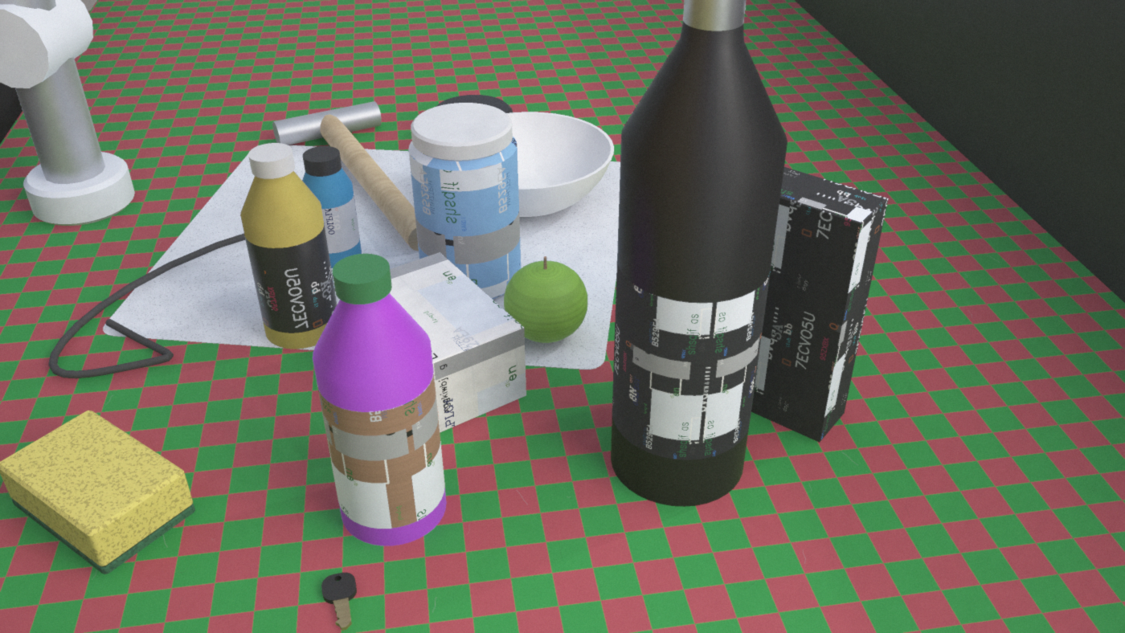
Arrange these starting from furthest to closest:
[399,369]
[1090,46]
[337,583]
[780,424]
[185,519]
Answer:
[1090,46], [780,424], [185,519], [337,583], [399,369]

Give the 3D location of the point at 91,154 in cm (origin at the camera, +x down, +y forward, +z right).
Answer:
(-14.7, 92.3, -42.9)

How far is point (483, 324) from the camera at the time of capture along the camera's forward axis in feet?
2.28

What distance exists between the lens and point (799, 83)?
1.20 meters

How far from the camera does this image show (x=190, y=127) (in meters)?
1.10

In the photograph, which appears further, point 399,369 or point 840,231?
point 840,231

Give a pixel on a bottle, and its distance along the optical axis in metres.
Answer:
[333, 201], 0.833 metres

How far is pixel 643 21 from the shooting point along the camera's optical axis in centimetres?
138.0

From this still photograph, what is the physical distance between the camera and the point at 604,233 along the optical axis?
914 mm

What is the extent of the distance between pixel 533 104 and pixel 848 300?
617mm

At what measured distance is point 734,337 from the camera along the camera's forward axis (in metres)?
0.57

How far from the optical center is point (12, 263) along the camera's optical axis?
2.877 ft

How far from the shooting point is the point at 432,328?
0.69 meters

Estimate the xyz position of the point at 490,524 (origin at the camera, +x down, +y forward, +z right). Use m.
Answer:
(0.128, 0.626, -0.044)

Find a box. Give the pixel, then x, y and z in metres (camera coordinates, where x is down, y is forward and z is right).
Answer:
(816, 301), at (-0.009, 0.633, 0.158)

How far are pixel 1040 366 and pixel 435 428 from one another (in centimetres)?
45.9

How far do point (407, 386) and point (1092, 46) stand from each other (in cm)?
64.3

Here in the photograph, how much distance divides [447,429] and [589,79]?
2.090ft

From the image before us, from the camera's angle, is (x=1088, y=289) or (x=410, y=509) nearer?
(x=410, y=509)
